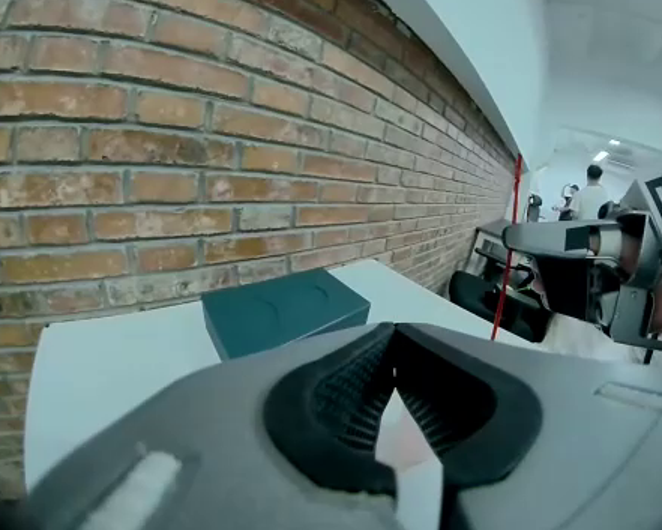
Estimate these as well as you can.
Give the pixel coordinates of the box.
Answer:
282,304
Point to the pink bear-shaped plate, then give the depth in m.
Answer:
The camera can't see the pink bear-shaped plate from here.
